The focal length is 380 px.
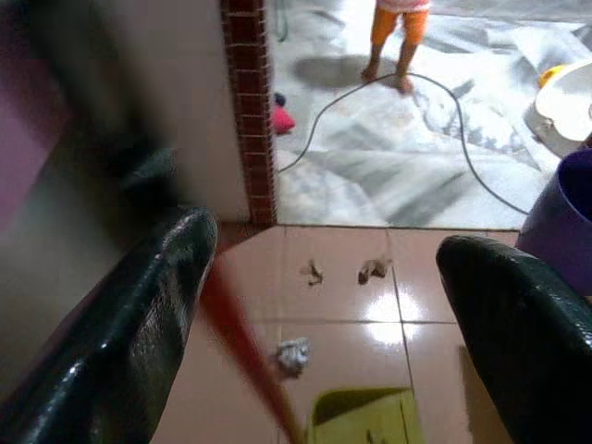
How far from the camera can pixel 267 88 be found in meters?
0.744

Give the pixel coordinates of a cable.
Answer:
(463, 147)

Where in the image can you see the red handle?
(243,351)

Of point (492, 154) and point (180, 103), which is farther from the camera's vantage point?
point (492, 154)

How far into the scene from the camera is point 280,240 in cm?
106.1

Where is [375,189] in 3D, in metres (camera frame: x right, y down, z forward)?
(0.237, -0.093, 1.179)

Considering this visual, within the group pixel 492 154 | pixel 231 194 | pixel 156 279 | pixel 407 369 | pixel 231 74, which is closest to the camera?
pixel 156 279

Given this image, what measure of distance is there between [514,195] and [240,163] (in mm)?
853

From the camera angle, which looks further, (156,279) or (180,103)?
(180,103)

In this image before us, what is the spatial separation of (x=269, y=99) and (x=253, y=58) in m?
0.102

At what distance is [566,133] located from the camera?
4.003 ft

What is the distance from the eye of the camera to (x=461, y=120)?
54.50 inches

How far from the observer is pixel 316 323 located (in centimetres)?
91.8

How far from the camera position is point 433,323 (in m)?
0.922

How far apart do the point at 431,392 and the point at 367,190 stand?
59.3cm

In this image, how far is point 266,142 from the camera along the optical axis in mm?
850

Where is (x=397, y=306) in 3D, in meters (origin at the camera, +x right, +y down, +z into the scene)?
(0.247, 0.221, 0.947)

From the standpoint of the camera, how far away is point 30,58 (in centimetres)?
54.9

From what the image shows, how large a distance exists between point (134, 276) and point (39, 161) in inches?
24.42
